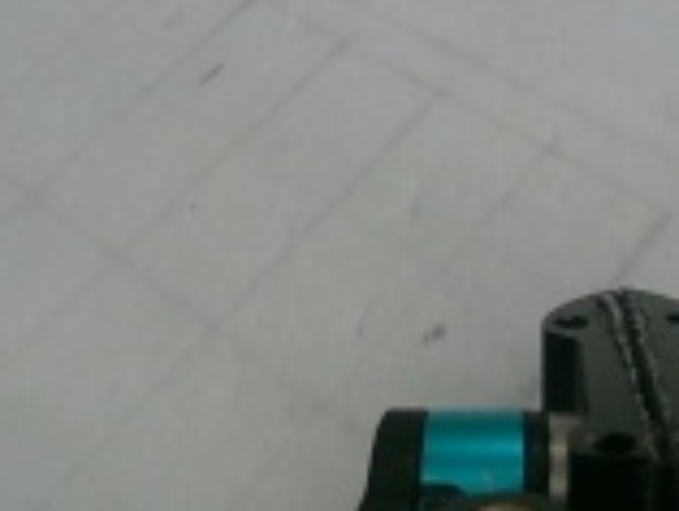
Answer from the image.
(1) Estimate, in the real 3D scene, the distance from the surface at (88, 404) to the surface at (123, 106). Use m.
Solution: 0.050 metres
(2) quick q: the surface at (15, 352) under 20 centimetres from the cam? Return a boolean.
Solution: True
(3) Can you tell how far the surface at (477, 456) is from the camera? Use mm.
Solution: 80 millimetres
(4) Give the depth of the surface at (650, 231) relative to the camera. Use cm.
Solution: 11.9 centimetres
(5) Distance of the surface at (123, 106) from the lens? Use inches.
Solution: 6.0 inches
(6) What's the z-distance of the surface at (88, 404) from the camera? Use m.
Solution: 0.125 metres
